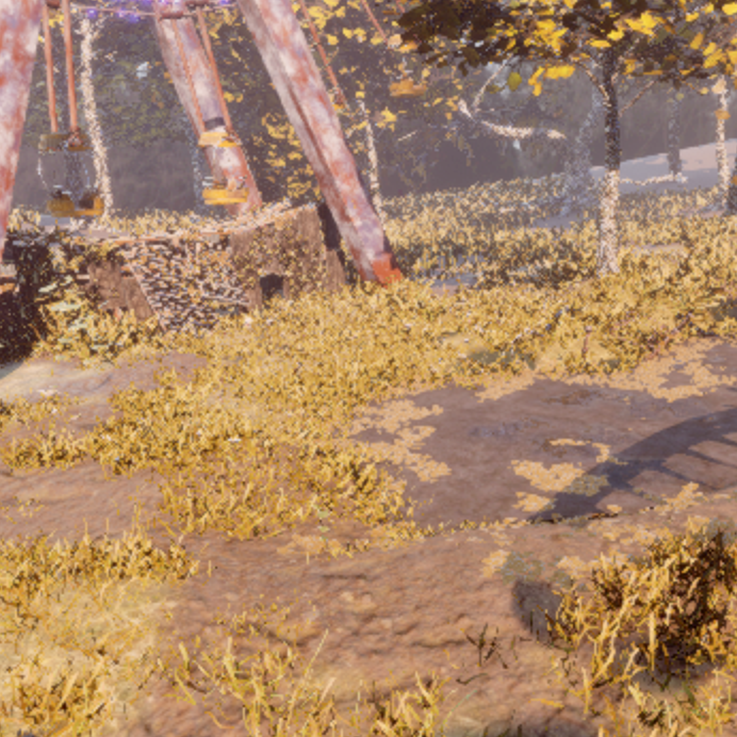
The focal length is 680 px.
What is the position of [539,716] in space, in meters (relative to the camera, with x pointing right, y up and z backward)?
(1.42, -2.83, -5.48)

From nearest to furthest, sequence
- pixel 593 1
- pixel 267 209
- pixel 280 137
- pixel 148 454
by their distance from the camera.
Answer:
pixel 148 454
pixel 593 1
pixel 267 209
pixel 280 137

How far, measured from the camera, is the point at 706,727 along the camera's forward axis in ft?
16.7

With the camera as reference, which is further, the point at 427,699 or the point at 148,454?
the point at 148,454

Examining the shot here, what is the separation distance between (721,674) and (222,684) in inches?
169

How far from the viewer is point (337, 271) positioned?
2872 cm

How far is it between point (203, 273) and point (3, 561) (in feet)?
53.6

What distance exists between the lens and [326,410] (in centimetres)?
1528

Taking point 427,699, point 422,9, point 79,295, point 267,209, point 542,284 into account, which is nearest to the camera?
point 427,699

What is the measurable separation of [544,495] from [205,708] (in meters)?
6.01

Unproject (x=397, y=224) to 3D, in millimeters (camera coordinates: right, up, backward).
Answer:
(2885, 12867, -60569)

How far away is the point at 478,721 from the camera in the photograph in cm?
553

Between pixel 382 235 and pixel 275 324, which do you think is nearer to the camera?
pixel 275 324

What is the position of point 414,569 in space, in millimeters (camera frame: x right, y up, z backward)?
(570, -2304, -7853)

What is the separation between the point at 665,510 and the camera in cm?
875

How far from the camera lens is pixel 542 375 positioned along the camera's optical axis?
54.7ft

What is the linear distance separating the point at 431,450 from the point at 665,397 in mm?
5584

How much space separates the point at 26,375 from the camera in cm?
1984

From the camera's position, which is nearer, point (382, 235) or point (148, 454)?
point (148, 454)

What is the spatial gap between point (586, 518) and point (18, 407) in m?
11.7

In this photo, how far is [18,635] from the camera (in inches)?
275

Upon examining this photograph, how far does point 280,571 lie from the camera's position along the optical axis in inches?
325

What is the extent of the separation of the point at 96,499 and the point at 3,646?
13.5 ft
